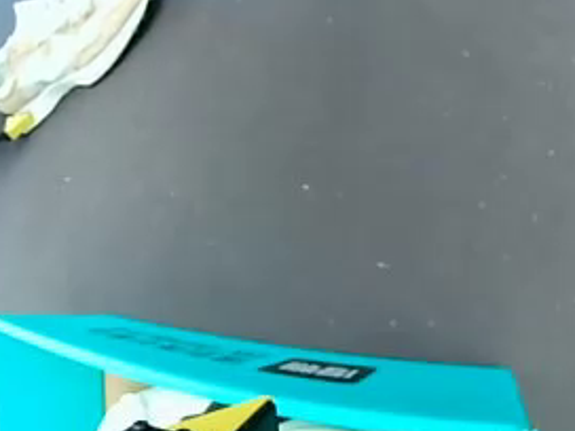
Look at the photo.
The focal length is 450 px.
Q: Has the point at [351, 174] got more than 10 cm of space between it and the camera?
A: yes
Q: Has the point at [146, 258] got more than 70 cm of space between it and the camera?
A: no
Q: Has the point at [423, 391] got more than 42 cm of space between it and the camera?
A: no
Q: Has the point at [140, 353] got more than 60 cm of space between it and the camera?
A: no
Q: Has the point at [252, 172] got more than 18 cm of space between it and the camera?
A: yes
